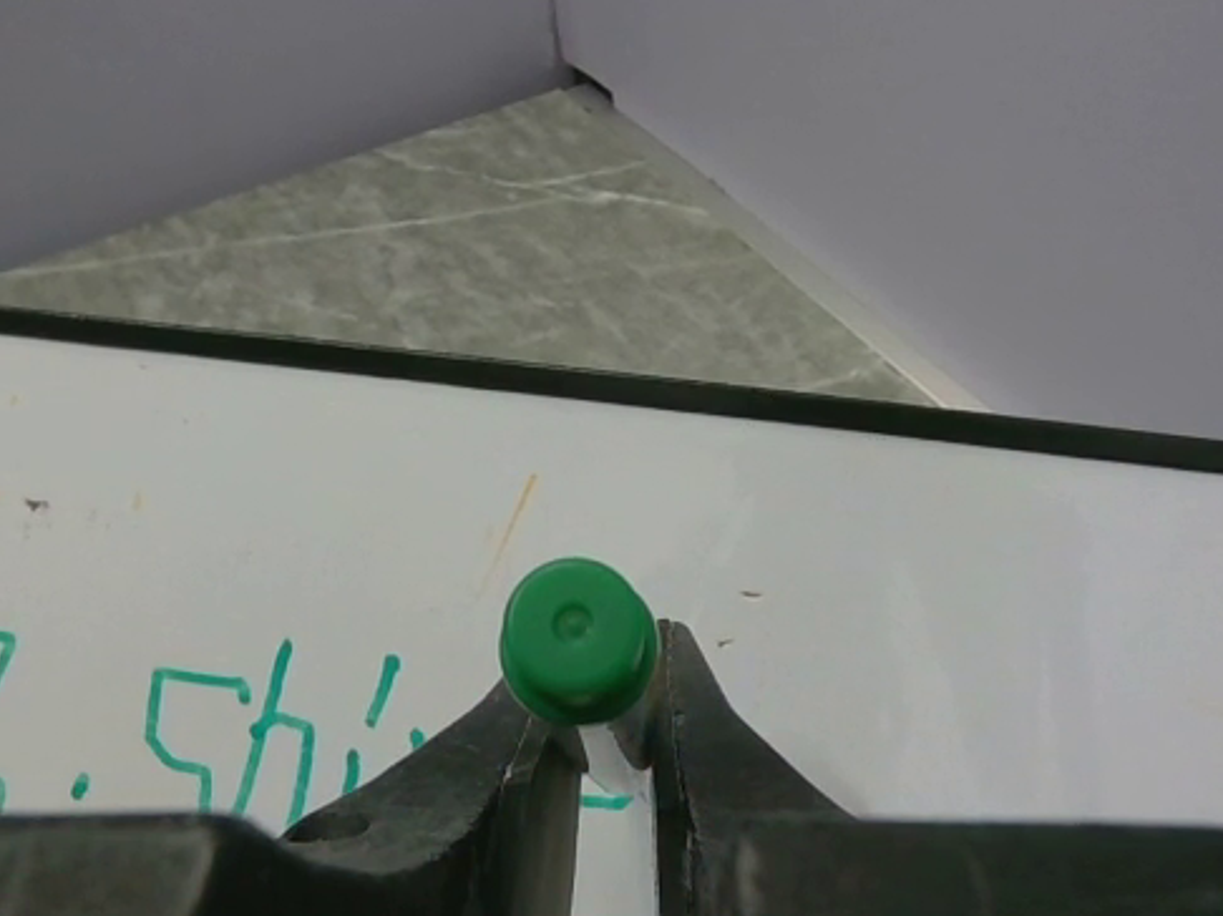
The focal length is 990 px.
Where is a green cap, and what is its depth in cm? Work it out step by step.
Pixel: (575, 630)
Edge pixels: (580, 559), (580, 723)
Size in the image = 723 - 559 = 164 px
Physical size ≈ 1.6 cm
Distance from the camera = focal length × physical size / size in the image = 990 × 1.6 / 164 = 9.7 cm
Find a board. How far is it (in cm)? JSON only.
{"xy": [127, 549], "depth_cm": 20.9}
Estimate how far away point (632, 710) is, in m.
0.10
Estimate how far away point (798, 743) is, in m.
0.19
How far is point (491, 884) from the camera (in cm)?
7.0
